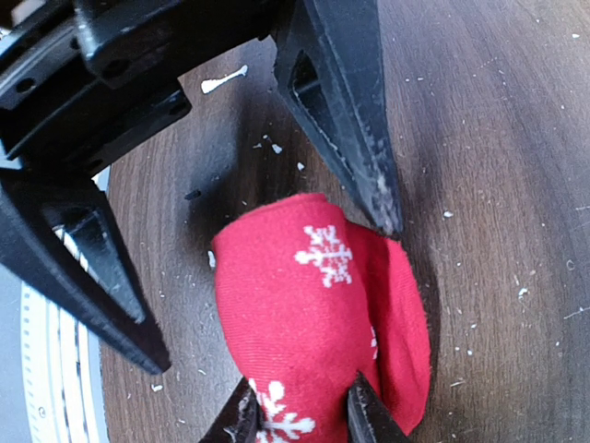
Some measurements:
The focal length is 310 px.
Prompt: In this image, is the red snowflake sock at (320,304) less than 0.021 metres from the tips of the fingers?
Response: no

